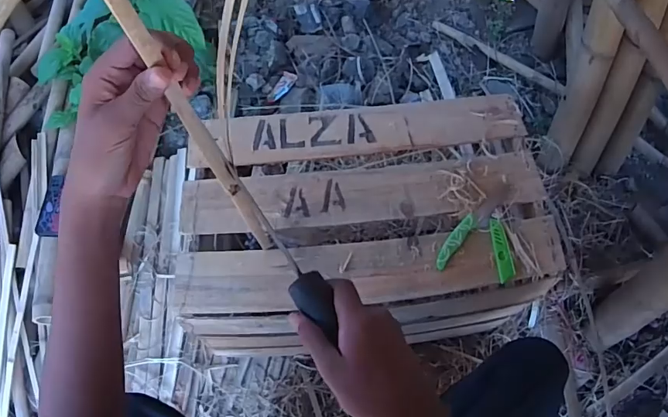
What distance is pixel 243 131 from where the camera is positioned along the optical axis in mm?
774

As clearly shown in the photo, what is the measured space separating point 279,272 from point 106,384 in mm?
352

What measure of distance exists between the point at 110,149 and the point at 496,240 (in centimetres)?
58.6

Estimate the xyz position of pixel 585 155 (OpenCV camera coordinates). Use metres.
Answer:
(0.677, -0.097, 1.131)

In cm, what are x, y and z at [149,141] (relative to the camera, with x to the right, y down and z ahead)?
(-13.8, -4.9, 33.4)

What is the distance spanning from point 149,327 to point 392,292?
60.2cm

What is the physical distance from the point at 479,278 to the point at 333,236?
1.434 ft

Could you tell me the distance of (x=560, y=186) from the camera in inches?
44.86

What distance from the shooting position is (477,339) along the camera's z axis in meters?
0.955

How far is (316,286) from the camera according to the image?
399mm

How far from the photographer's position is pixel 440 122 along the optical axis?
0.805 meters

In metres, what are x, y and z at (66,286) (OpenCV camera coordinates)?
(-0.197, 0.068, 0.320)

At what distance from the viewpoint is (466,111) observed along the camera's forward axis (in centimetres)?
80.7

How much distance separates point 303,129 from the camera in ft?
2.604

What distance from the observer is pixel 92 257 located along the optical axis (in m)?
0.320

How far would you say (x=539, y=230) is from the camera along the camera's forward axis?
28.20 inches

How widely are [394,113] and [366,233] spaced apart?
12.70 inches
